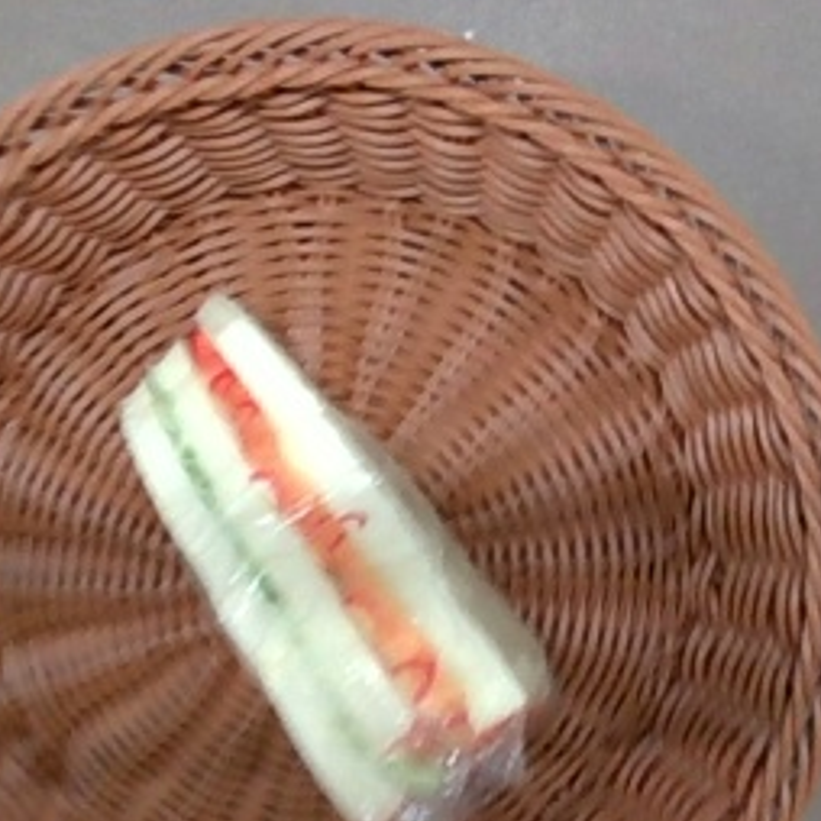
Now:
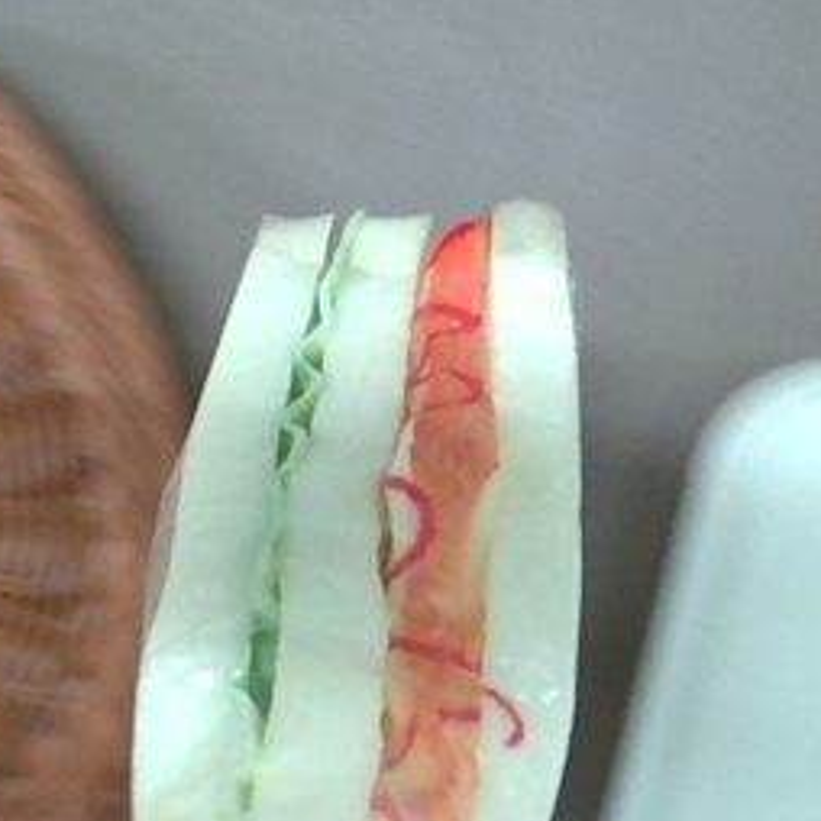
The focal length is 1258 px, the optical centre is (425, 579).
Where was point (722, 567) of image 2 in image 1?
out of view
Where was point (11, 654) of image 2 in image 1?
[627, 623]
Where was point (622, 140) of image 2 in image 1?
out of view
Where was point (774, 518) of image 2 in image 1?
out of view
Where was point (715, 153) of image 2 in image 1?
out of view
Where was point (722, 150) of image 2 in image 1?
out of view
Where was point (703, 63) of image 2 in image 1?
out of view
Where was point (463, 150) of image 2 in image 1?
out of view
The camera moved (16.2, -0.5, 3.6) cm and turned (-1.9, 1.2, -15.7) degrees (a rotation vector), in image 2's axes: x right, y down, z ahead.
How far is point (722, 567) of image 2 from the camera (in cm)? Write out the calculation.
Match in image 1: out of view, so can't triangulate
Depth ~ 34.0 cm
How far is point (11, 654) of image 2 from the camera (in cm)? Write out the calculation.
Match in image 1: (627, 623)
Lens distortion: small
Without the rotation = (627, 623) rotated by (1.9, -1.2, 15.7) degrees = (586, 631)
Shift in x = 586 - 11 = 575 px
Pixels from centre = 586 - 425 = 161 px
Depth = (focal length * move right - pixels from centre * move ahead) / shift = (1258 * 16.2 - 161 * 3.6) / 575 = (20379.6 - 579.6) / 575 = 19800 / 575 = 34.4 cm
